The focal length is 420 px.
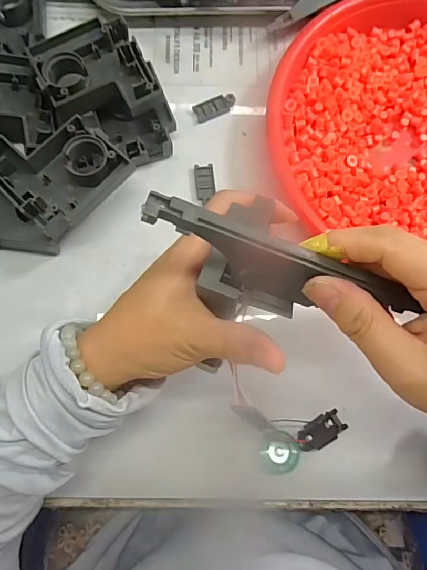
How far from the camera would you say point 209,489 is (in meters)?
0.29

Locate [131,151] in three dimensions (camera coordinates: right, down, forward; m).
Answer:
(-0.064, -0.103, 0.323)

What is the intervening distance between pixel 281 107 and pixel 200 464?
10.70 inches

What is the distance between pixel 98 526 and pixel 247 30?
0.49 meters

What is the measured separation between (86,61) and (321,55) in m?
0.19

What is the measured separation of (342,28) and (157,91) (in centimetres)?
16.9

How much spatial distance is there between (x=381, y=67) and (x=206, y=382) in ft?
0.97

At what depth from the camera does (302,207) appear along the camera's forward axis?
303 mm

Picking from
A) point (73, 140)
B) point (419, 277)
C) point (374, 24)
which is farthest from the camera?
point (374, 24)

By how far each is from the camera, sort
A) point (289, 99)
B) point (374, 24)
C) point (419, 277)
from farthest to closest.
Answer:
1. point (374, 24)
2. point (289, 99)
3. point (419, 277)

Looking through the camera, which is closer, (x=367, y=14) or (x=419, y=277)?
(x=419, y=277)

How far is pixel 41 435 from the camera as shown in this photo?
0.22m

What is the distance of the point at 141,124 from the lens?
347 millimetres

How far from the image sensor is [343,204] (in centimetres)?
31.1

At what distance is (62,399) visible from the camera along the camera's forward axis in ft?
0.70

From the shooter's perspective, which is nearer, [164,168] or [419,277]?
[419,277]

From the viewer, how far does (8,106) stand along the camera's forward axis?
32.8 centimetres

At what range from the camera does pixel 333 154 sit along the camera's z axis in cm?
32.1

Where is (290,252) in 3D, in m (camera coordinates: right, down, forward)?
(0.032, -0.014, 0.176)

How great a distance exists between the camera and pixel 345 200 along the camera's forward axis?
1.022 feet

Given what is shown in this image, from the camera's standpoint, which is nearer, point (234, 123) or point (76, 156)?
point (76, 156)

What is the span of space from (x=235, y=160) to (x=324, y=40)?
121 mm

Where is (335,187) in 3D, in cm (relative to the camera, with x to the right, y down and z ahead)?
(9.1, -7.2, 31.0)
